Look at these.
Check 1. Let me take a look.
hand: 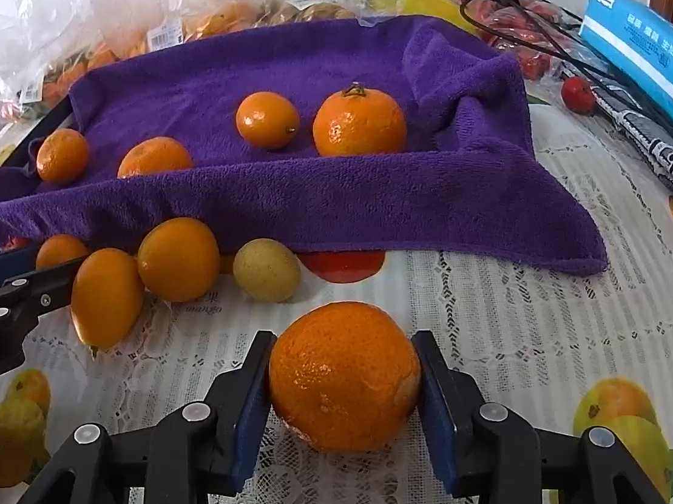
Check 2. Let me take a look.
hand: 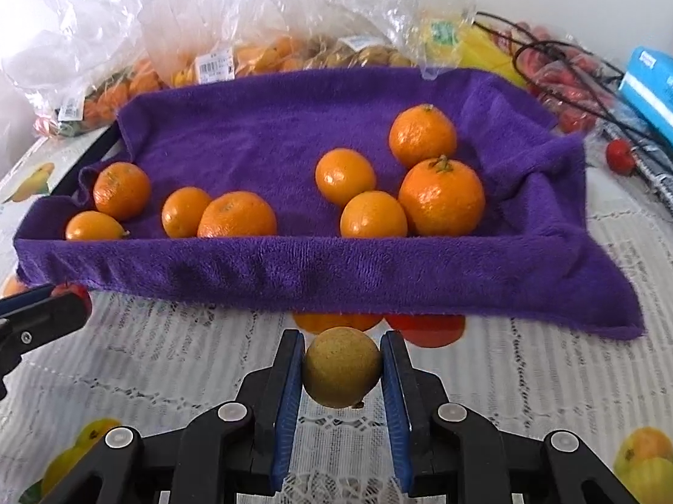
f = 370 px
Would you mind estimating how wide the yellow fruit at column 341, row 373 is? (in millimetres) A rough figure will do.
23 mm.
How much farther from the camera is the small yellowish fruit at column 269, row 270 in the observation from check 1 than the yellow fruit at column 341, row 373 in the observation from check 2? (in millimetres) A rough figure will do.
31 mm.
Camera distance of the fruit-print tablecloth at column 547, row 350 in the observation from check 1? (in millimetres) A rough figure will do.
118 mm.
